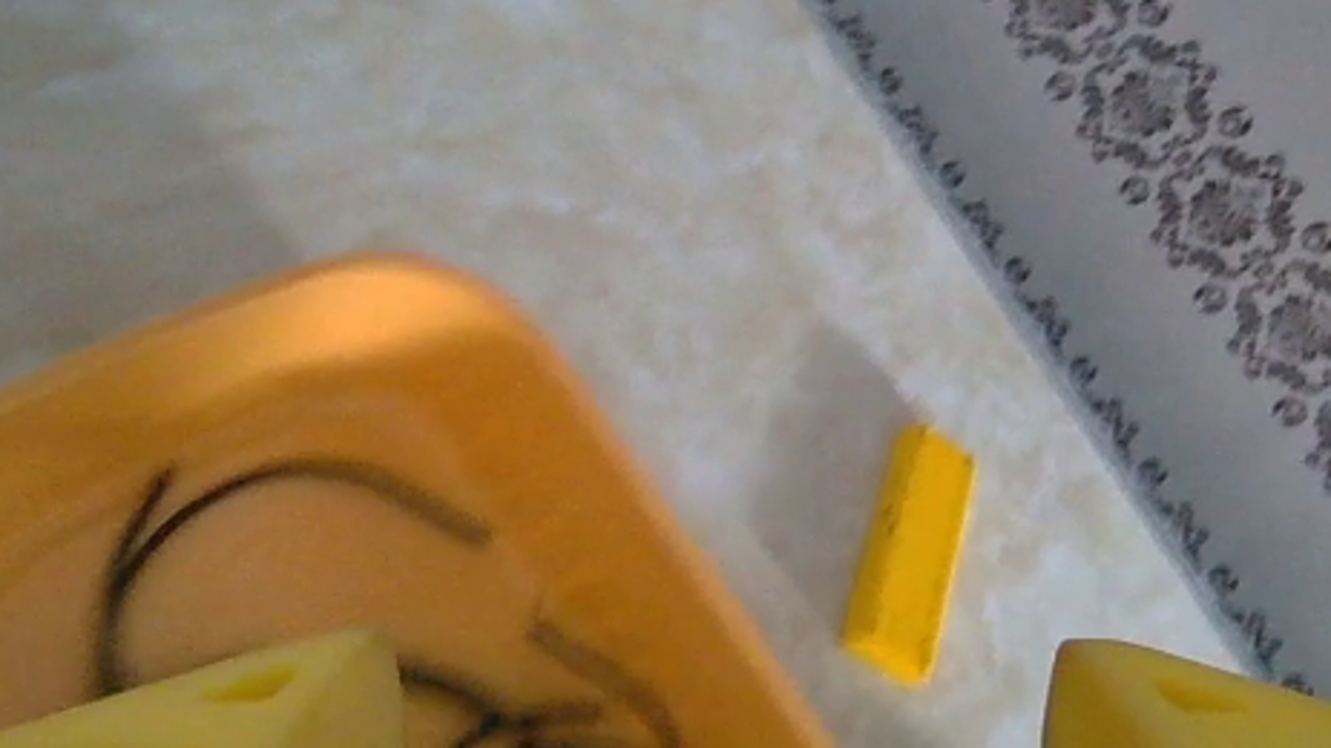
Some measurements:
> Set the gripper width for the yellow block near (909, 550): how wide is it?
That'd be about 0.033 m.
